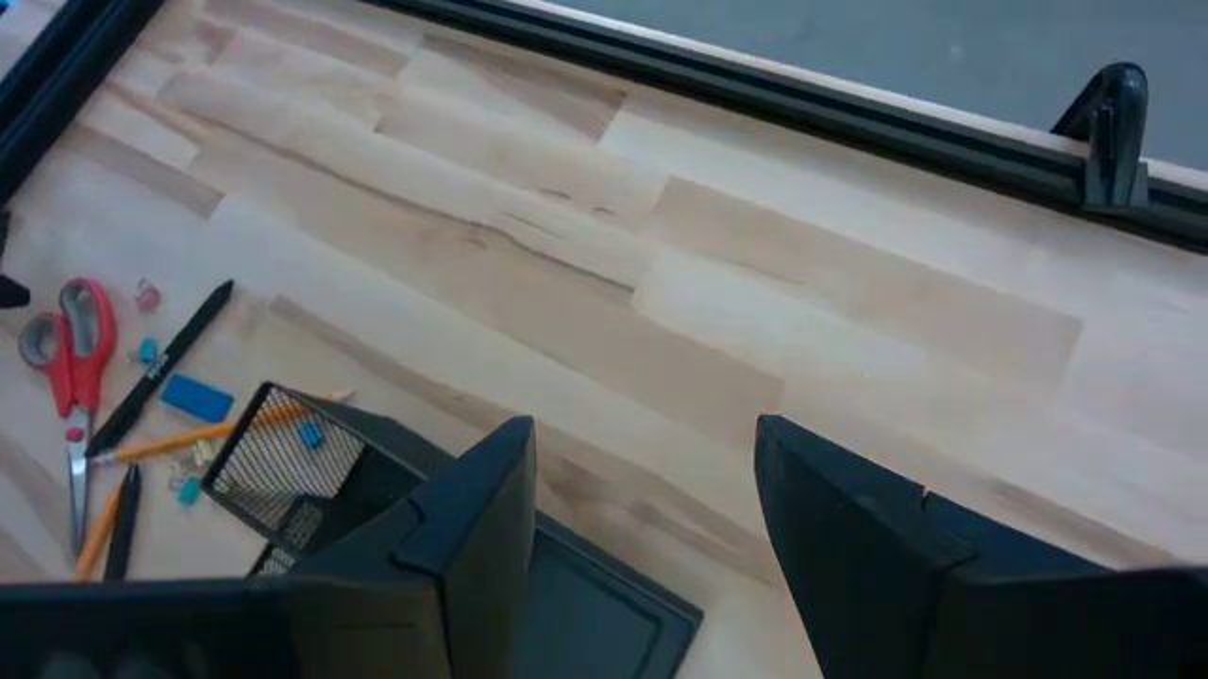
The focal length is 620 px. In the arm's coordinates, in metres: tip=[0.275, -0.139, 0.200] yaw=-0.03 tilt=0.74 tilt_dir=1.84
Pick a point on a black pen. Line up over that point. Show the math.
Black pen: pixel (133, 483)
Where the gripper would land: (732, 516)
Error right in the picture ≈ -0.369 m
Error up in the picture ≈ 0.021 m
Picture right, in the arm's axes = (cos(yaw), sin(yaw)) = (cos(-0.03), sin(-0.03)) = (1.000, -0.030)
Picture up, in the arm's axes = (-sin(yaw), cos(yaw)) = (0.030, 1.000)
Move = error right × picture right + error up × picture up = -0.369 × (1.000, -0.030) + 0.021 × (0.030, 1.000) = (-0.368, 0.032) m
Goal = tip + move = (0.275, -0.139) + (-0.368, 0.032) = (-0.093, -0.107) m
Distance to move = √((-0.368)² + 0.032²) = 0.369 m
Already lined up (within 0.02 m)? 0.369 ≥ 0.02, so no
